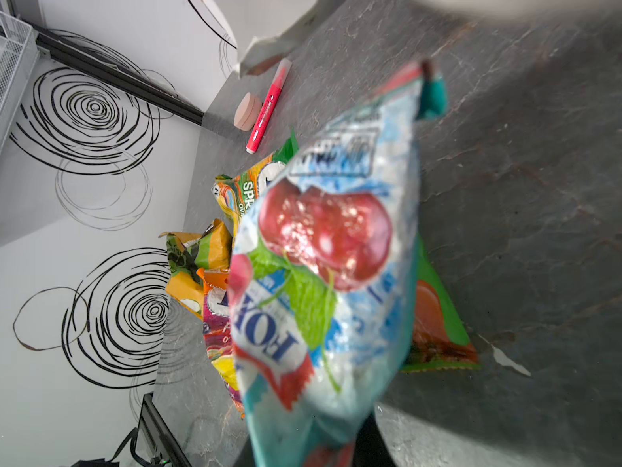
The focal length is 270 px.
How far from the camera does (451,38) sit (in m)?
0.18

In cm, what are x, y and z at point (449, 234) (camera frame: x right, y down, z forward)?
(8.1, 0.1, 15.6)

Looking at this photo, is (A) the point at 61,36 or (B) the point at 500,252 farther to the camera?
(A) the point at 61,36

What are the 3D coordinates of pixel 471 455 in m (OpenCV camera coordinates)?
(0.078, 0.100, 0.127)

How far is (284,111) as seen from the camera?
36.6 centimetres

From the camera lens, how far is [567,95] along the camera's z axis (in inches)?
4.92

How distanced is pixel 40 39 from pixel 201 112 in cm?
35.9

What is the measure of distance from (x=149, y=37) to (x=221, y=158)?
14.42 inches

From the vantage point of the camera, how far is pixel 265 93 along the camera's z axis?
0.43 metres

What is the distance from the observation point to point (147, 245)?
0.70 meters

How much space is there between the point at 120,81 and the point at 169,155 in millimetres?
203

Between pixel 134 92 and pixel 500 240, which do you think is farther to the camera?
pixel 134 92

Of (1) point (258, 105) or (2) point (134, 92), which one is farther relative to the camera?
(2) point (134, 92)

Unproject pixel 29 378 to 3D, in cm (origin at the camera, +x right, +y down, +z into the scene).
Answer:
(-56.9, 27.3, 54.1)

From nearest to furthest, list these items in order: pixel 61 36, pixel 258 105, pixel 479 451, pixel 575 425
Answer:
1. pixel 575 425
2. pixel 479 451
3. pixel 258 105
4. pixel 61 36

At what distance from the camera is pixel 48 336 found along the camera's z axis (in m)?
0.57

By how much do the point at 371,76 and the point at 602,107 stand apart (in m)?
0.17

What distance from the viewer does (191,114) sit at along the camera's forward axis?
813mm

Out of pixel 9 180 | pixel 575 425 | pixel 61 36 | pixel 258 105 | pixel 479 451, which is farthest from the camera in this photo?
pixel 61 36

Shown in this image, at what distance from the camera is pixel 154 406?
1.892 feet

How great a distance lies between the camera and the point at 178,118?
2.641 feet

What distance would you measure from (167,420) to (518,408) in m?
0.57

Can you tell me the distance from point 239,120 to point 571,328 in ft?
1.46
